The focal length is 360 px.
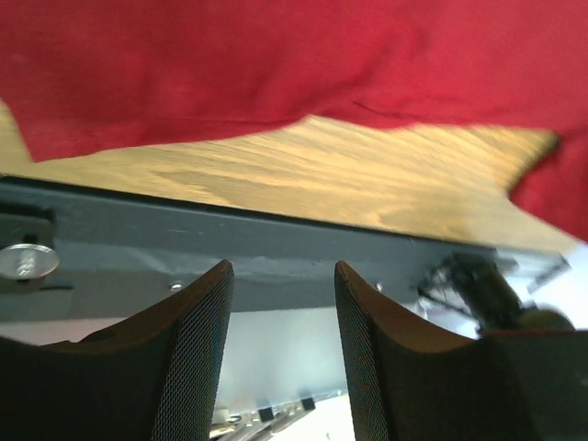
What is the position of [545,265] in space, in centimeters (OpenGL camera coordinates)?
(45.3, -7.5, -64.8)

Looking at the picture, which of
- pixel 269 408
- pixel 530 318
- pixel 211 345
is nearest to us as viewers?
pixel 211 345

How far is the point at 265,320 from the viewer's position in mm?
390

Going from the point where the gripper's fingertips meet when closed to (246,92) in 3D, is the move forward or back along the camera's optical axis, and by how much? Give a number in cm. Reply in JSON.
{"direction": "forward", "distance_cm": 1.9}

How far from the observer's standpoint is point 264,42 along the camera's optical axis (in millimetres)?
155

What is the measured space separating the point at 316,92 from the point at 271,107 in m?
0.024

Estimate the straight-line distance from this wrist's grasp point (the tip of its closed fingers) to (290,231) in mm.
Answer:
132

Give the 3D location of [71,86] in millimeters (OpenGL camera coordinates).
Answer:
(-89, 54, -140)

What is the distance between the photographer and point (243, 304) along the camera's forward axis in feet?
1.129

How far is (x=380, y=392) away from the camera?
70mm

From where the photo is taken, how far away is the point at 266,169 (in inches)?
8.69

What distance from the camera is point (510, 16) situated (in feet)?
0.632

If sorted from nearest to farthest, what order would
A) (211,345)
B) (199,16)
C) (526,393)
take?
1. (526,393)
2. (211,345)
3. (199,16)

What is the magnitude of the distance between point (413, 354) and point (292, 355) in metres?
0.490

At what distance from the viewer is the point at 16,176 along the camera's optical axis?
168 mm

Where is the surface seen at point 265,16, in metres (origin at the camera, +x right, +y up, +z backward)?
(-0.013, 0.086, -0.148)

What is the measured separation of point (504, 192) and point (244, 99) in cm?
30.6

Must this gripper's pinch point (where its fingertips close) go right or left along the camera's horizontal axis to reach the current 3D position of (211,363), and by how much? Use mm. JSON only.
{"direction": "left", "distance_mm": 21}

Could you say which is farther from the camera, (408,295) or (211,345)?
(408,295)

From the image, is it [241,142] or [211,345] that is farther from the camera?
[241,142]

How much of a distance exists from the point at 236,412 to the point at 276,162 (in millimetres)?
565

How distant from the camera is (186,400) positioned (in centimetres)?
9.0

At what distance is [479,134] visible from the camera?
0.271 m

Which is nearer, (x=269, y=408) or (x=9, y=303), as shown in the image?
(x=9, y=303)

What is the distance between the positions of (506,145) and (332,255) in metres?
0.175

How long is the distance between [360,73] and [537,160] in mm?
243

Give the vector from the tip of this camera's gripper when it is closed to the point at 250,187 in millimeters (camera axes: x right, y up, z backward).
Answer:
(-23, 42, -78)
